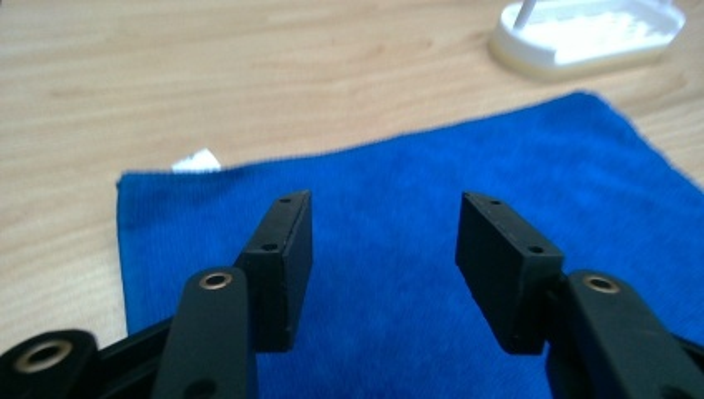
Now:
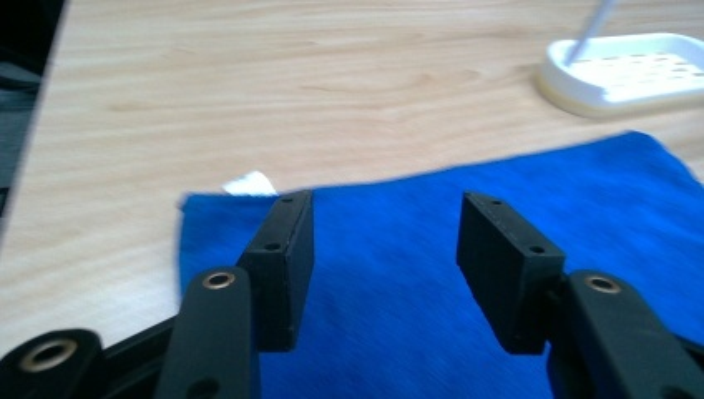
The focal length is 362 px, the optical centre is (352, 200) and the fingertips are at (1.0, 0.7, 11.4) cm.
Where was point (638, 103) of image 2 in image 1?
[589, 64]
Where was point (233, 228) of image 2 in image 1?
[179, 206]
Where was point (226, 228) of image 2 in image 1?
[172, 206]
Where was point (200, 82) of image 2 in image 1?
[146, 64]
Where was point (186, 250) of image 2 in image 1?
[127, 227]
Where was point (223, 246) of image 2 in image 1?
[170, 224]
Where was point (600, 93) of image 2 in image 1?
[552, 56]
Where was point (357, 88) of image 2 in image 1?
[310, 63]
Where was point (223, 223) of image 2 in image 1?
[169, 201]
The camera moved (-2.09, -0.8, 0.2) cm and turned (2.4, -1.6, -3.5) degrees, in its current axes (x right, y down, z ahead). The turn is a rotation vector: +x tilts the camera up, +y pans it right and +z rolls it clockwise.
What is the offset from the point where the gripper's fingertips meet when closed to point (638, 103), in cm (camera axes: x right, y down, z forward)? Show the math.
Match in image 1: (589, 64)
Lens distortion: small
With the camera's turn undone = (589, 64) rotated by (-2.4, 1.6, 3.5) degrees = (608, 94)
Disparity in x = 608 - 638 = -30 px
Pixels from centre = 608 - 352 = 256 px
Depth = (focal length · move right - pixels from centre · move ahead) / disparity = (362 · (-2.09) - 256 · 0.2) / (-30) = (-756.58 - 51.2) / (-30) = -807.78 / (-30) = 26.9 cm
Right of the camera ≈ 21.5 cm
Down from the camera ≈ -7.2 cm
From the fingertips = (right, down, depth) - fingertips = (21.5, -7.2, 26.9) - (1.0, 0.7, 11.4) = (20.5, -7.9, 15.5) cm
Between the fingers? no
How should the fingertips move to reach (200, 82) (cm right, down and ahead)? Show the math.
Match in image 1: (146, 64)
Lens distortion: small
With the camera's turn undone = (146, 64) rotated by (-2.4, 1.6, 3.5) degrees = (170, 71)
Disparity in x = 170 - 200 = -30 px
Pixels from centre = 170 - 352 = -182 px
Depth = (focal length · move right - pixels from centre · move ahead) / disparity = (362 · (-2.09) - (-182) · 0.2) / (-30) = (-756.58 - (-36.4)) / (-30) = -720.18 / (-30) = 24.0 cm
Right of the camera = (x - centre x) · depth / focal length = (200 - 352) · 24.0 / 362 = -10.1 cm
Down from the camera = (y - centre y) · depth / focal length = (82 - 200) · 24.0 / 362 = -7.8 cm
From the fingertips = (right, down, depth) - fingertips = (-10.1, -7.8, 24.0) - (1.0, 0.7, 11.4) = (-11.1, -8.5, 12.6) cm
Between the fingers? no
